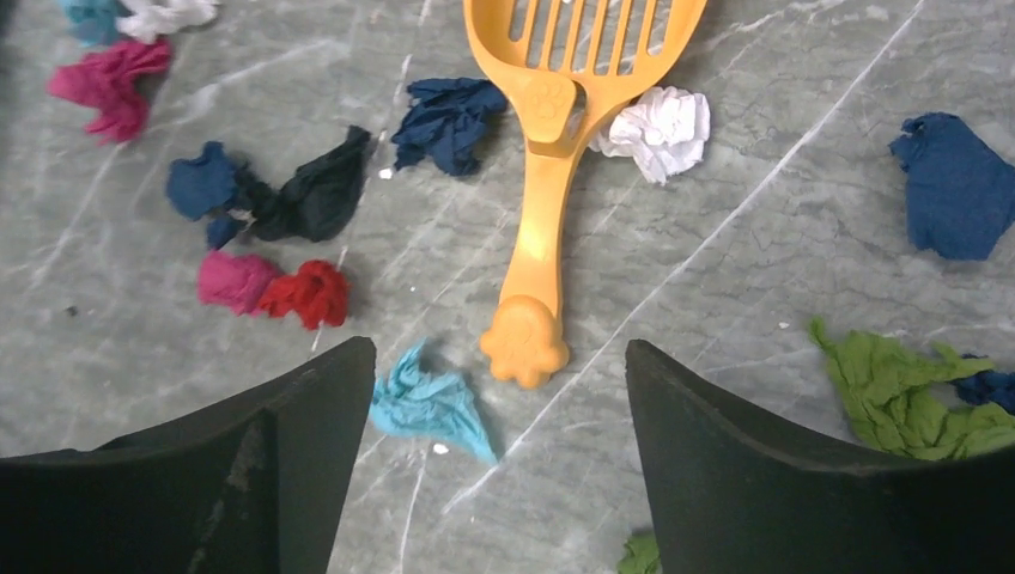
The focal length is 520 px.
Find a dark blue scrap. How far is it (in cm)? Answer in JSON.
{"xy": [960, 185], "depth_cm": 18.8}
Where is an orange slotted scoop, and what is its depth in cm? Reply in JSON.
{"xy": [523, 346], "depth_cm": 23.2}
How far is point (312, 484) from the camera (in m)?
0.11
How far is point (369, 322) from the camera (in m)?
0.27
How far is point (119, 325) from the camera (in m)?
0.31
